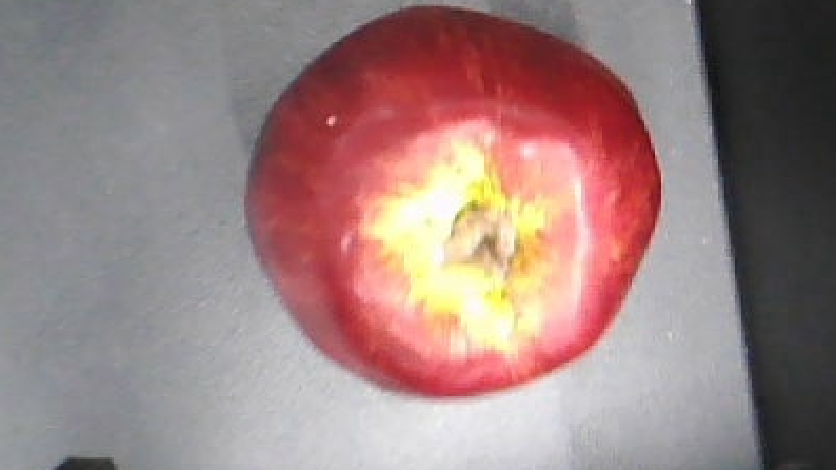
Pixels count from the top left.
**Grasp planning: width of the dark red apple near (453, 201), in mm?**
It's about 69 millimetres across.

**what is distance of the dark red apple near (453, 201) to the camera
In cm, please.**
Roughly 16.8 centimetres from the viewpoint.

